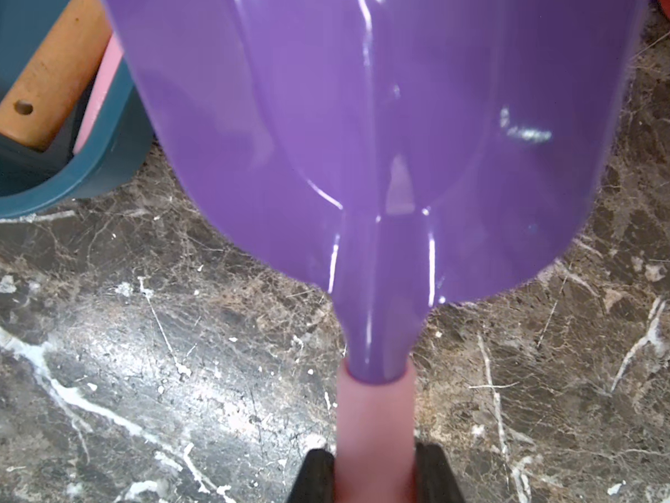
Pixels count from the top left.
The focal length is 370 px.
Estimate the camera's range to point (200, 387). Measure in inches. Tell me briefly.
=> Around 9.5 inches.
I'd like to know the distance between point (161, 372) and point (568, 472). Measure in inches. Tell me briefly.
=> 11.1 inches or so.
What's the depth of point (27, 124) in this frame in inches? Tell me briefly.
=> Somewhere near 7.7 inches.
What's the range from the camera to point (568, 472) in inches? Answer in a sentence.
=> It's roughly 9.7 inches from the lens.
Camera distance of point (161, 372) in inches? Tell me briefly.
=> Depth: 9.5 inches.
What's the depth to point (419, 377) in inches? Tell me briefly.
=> Close to 9.5 inches.
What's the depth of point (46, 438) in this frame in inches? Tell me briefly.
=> 9.6 inches.
